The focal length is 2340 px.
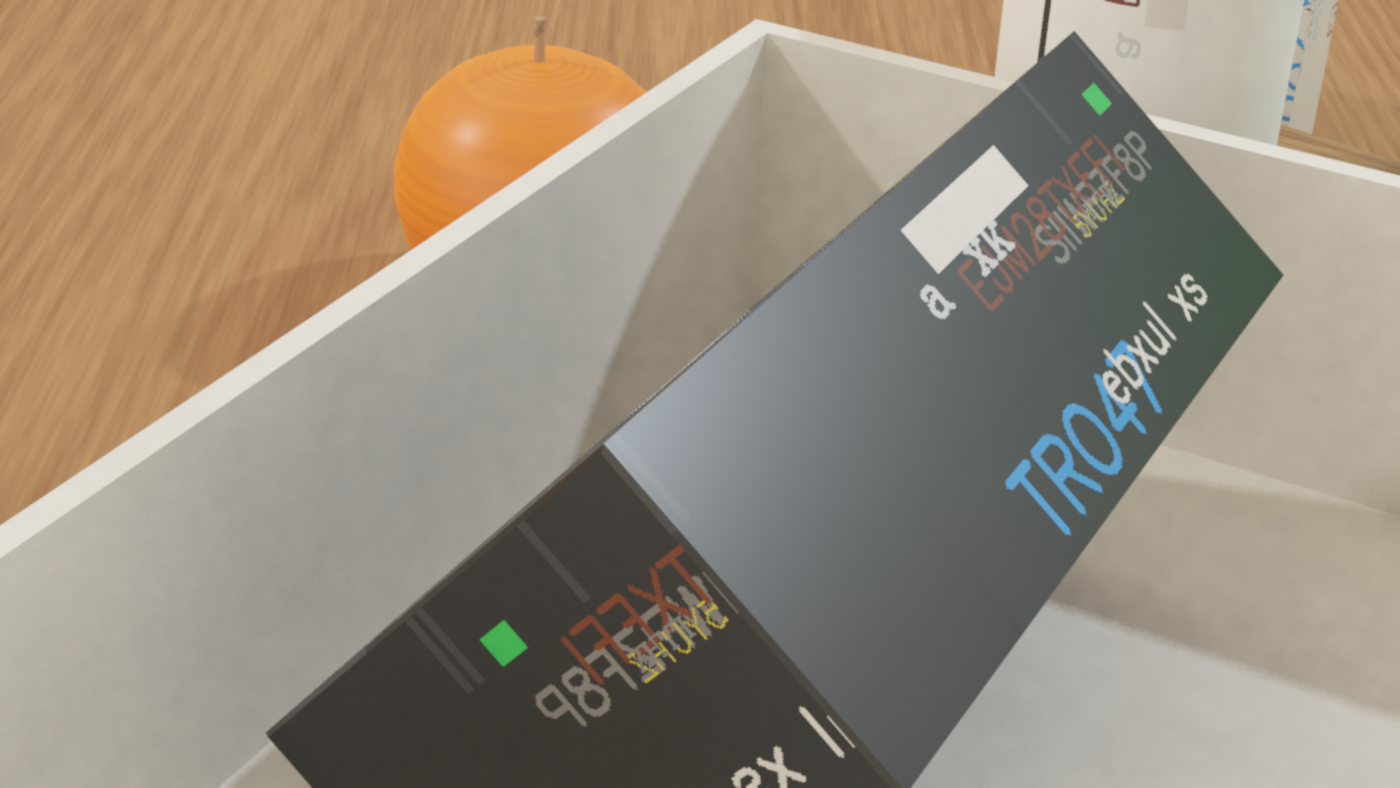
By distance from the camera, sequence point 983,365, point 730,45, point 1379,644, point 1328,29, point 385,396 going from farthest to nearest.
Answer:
point 1328,29, point 730,45, point 1379,644, point 385,396, point 983,365

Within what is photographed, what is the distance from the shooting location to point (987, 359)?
0.356m

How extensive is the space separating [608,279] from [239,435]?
120 millimetres

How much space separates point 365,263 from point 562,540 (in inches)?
10.93

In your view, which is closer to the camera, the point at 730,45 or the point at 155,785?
the point at 155,785

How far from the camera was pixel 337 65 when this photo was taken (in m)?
0.675

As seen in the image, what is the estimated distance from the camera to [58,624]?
346 mm

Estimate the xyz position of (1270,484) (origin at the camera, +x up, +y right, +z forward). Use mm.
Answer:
(-19, 121, 498)

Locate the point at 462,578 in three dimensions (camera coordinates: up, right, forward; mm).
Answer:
(-25, -32, 318)

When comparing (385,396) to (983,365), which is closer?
(983,365)

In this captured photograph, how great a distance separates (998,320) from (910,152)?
151 millimetres

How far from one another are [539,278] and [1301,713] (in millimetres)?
164

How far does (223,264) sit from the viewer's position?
1.860 feet

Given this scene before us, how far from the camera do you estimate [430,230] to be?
524mm

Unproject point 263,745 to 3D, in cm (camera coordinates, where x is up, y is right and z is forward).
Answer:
(-6.1, -7.6, 40.7)

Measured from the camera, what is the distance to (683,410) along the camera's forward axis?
0.308 m

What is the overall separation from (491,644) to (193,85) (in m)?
0.376

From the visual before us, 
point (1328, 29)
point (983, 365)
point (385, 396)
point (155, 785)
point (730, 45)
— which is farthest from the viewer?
point (1328, 29)

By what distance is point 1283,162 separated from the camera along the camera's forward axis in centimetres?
46.8

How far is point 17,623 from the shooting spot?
337 mm

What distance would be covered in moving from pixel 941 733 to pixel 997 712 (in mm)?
122

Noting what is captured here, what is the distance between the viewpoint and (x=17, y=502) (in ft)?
1.558

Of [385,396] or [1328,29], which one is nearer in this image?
[385,396]
